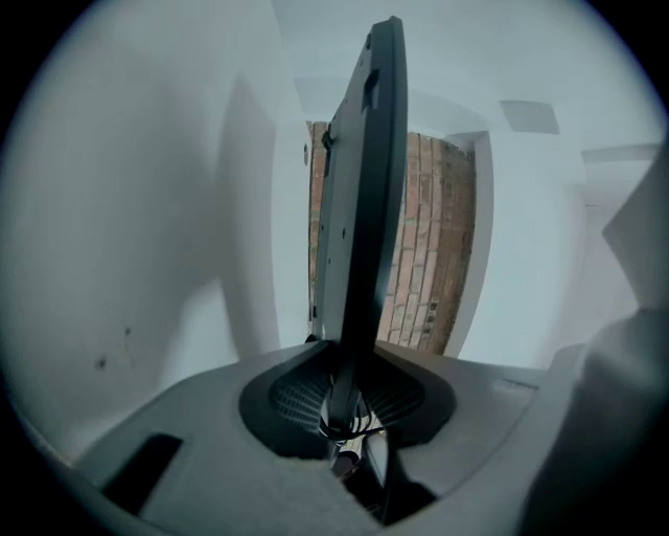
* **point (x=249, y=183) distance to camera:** 18.0 centimetres
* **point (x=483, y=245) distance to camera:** 52.8 centimetres
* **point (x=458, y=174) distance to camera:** 57.5 centimetres
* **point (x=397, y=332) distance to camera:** 73.2 centimetres
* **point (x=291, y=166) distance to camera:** 33.5 centimetres
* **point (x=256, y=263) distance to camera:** 22.3 centimetres
